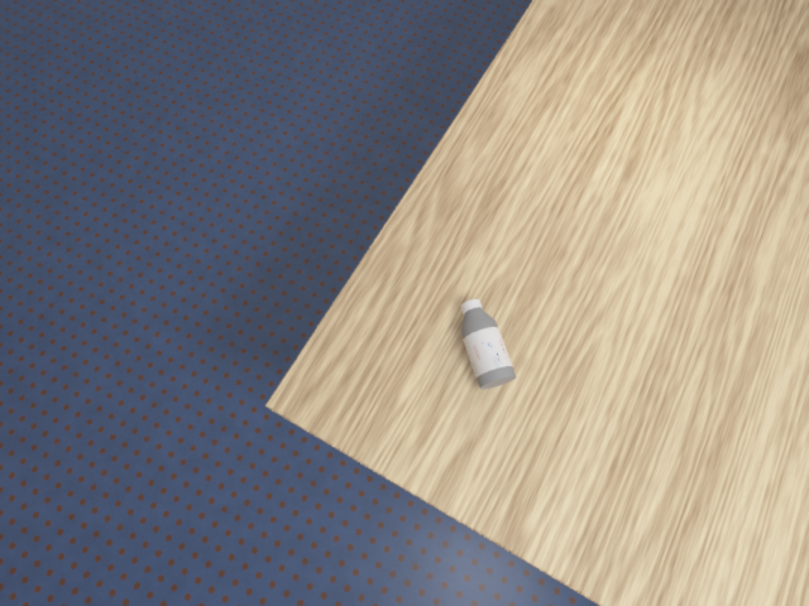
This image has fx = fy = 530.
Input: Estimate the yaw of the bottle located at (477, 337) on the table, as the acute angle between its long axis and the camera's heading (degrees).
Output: approximately 17°
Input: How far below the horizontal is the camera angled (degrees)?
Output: approximately 69°
